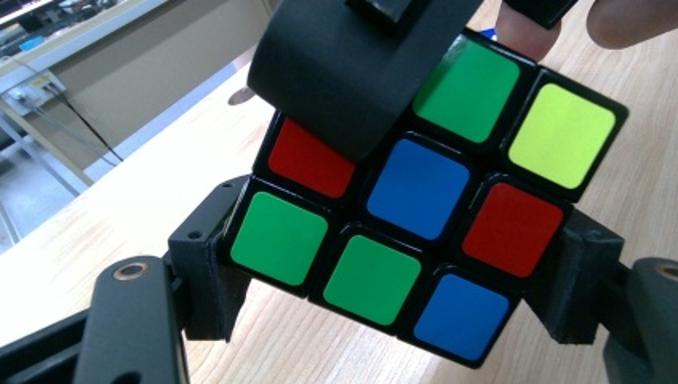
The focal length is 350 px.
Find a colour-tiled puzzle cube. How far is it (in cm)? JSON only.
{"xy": [403, 236], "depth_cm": 7.2}
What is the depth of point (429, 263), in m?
0.07
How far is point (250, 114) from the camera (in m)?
0.42
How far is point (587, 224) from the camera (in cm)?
7.6
